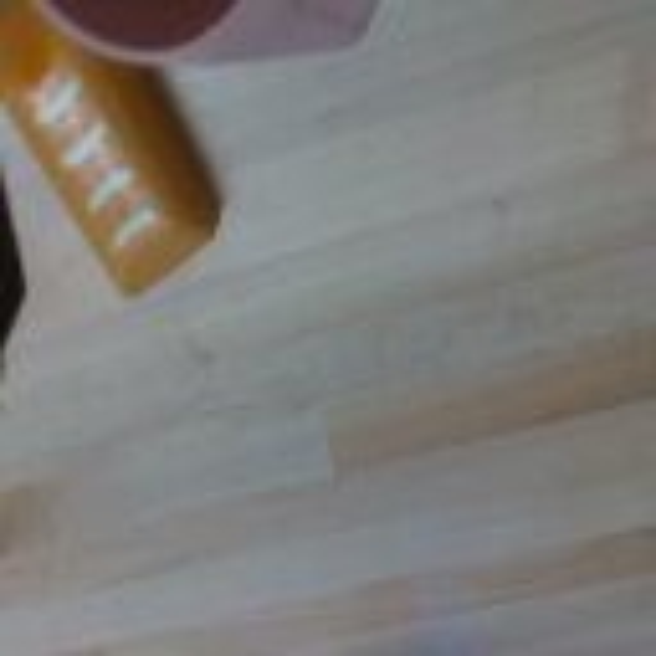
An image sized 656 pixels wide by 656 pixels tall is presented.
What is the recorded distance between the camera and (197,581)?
1.302ft

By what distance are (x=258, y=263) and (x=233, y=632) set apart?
8.45 inches

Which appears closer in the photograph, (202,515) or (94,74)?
(94,74)

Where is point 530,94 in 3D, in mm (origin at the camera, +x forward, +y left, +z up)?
(263, -83, 71)

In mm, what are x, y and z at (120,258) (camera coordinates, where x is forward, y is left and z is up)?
(268, 88, 21)

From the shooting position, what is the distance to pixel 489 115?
0.266 m

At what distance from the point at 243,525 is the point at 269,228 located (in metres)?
0.151

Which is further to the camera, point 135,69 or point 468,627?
point 468,627

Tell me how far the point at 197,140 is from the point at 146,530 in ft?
0.623

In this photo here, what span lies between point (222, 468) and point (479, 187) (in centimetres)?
18.1

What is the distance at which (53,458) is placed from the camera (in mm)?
350

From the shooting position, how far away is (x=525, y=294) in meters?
0.306

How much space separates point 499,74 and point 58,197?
0.184 m

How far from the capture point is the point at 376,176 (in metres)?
0.278

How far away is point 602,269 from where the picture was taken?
30.0 cm

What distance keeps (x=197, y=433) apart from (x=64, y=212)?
0.363ft

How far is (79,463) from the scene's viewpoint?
0.352 m

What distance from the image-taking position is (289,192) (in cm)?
28.1

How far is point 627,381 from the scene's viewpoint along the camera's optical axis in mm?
330

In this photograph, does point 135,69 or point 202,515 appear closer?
point 135,69

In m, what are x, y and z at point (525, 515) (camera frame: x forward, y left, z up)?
(0.373, -0.115, -0.083)
